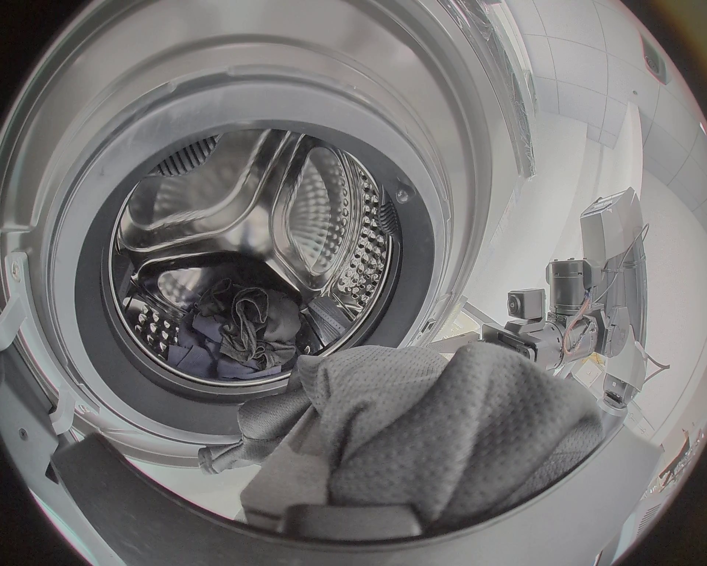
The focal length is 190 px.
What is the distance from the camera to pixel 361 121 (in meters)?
0.069

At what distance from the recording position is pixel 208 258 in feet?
0.989

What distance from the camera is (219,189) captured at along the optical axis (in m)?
0.254

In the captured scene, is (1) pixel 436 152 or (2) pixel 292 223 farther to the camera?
(2) pixel 292 223

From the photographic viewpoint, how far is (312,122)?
0.061 metres

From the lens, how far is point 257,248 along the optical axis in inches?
13.54

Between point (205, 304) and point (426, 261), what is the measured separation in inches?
12.97

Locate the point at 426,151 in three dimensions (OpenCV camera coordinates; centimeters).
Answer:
(4.5, -8.1, 9.9)

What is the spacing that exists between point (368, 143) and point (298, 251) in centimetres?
35.3

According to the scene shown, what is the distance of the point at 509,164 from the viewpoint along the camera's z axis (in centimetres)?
15.5

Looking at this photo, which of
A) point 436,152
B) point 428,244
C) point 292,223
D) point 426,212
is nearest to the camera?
point 436,152

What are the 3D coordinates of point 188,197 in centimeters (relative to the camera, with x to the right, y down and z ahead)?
(-26.8, -13.9, 23.5)

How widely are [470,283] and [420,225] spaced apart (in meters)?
0.172

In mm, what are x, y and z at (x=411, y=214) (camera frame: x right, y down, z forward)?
(48, -56, 148)

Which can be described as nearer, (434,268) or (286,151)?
(434,268)

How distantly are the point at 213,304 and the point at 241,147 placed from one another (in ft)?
0.851

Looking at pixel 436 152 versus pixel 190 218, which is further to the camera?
pixel 190 218

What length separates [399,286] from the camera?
9.08 inches

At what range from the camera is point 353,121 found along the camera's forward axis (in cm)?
6.8

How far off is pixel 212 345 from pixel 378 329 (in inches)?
10.47

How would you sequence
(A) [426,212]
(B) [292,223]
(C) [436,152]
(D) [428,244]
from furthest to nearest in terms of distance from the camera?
(B) [292,223] > (D) [428,244] > (A) [426,212] > (C) [436,152]

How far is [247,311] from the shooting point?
10.08 inches

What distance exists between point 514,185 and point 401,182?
206 mm
